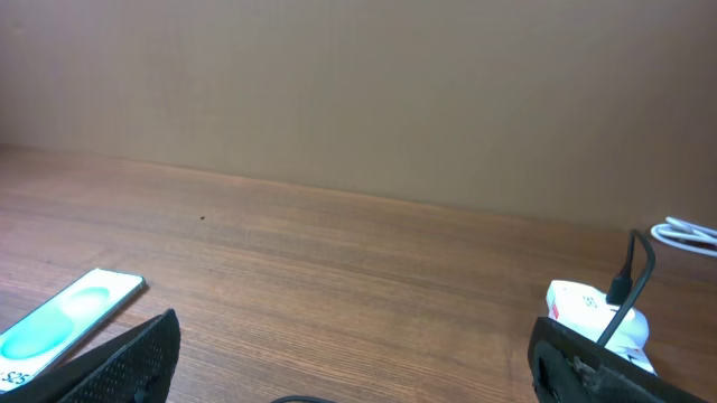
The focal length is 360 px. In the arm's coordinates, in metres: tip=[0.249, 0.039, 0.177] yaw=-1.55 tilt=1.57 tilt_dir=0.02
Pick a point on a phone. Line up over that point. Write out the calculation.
Phone: at (43, 336)
Spot straight below the gripper: below the image
Error right in the image ≈ -0.269 m
Error up in the image ≈ 0.167 m
Image right, in the arm's axes = (cos(yaw), sin(yaw)) = (cos(-1.55), sin(-1.55)) = (0.021, -1.000)
Image up, in the arm's axes = (-sin(yaw), cos(yaw)) = (1.000, 0.021)
Move = error right × image right + error up × image up = -0.269 × (0.021, -1.000) + 0.167 × (1.000, 0.021) = (0.161, 0.273) m
Goal = tip + move = (0.249, 0.039) + (0.161, 0.273) = (0.410, 0.312) m
Length of the move = √(0.161² + 0.273²) = 0.317 m
Lined up before the move (within 0.02 m)? 0.317 ≥ 0.02, so no
